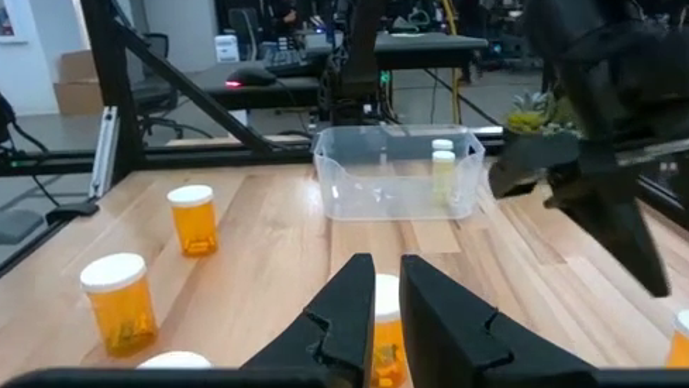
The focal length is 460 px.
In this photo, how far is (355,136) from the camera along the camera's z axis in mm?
645

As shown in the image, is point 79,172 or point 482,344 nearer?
point 482,344

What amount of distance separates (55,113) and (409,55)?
4.195m

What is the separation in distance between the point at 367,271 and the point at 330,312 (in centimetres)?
2.1

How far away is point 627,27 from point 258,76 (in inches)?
38.19

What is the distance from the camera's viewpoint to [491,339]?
6.6 cm

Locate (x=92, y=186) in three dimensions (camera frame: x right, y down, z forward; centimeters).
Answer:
(-35.8, -1.0, 65.2)

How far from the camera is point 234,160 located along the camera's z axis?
74.9 centimetres

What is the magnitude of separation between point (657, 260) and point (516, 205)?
1.070ft

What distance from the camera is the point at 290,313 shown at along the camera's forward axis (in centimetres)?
38.4

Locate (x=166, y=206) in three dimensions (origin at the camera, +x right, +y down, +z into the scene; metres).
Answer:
(-0.235, 0.017, 0.607)

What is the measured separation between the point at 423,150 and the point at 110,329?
0.448 metres

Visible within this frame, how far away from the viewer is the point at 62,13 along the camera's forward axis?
4.228 meters

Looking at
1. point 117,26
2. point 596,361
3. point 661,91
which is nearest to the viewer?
point 661,91

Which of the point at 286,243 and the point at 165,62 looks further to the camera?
the point at 165,62

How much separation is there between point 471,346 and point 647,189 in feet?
2.010

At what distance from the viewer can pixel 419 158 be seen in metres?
0.651

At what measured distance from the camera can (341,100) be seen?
2.361 ft

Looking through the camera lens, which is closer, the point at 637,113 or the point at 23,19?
the point at 637,113

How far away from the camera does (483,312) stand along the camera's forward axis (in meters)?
0.076

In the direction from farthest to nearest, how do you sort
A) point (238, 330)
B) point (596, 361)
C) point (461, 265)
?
point (461, 265) > point (238, 330) > point (596, 361)

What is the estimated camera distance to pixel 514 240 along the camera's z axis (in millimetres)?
487

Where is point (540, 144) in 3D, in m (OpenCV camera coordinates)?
(0.107, -0.027, 0.249)
